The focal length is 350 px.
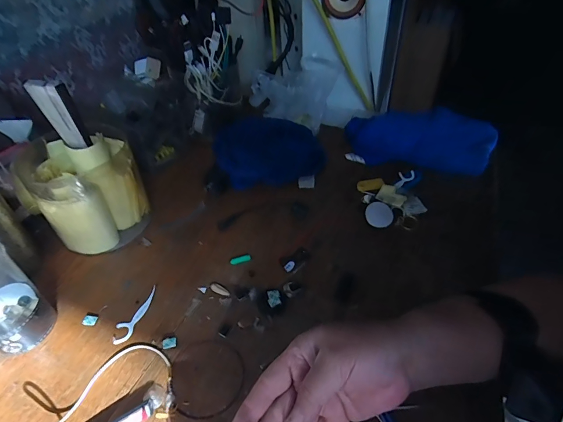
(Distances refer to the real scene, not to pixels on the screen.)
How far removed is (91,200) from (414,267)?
39.7 centimetres

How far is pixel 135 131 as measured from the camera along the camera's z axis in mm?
522

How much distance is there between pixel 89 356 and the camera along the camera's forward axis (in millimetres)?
357

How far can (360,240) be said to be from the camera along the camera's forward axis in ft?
1.476

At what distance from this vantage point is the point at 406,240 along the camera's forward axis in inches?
17.86

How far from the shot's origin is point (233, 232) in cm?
47.6

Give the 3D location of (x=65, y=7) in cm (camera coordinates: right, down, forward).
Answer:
(-35.6, -33.5, 57.7)

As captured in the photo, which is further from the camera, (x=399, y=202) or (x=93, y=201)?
(x=399, y=202)

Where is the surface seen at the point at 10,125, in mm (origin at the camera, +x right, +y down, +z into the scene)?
(-343, -108, 442)

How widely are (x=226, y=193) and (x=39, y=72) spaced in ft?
1.199

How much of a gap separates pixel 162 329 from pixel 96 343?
0.223 feet

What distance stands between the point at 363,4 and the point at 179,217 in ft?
1.496

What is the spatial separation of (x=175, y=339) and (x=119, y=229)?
0.198 metres

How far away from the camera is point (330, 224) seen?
47.1 cm

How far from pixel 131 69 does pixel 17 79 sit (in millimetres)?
217

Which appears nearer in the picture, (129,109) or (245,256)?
(245,256)

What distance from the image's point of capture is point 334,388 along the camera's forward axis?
232mm

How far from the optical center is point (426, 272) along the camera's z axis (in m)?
0.418

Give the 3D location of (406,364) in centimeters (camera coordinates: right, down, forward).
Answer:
(8.9, 10.9, 24.8)

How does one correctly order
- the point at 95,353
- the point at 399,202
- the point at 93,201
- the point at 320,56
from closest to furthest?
1. the point at 95,353
2. the point at 93,201
3. the point at 399,202
4. the point at 320,56

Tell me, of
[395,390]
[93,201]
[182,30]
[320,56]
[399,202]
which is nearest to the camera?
[395,390]

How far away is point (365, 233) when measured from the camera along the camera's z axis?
45.8cm

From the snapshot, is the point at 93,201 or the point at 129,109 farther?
the point at 129,109
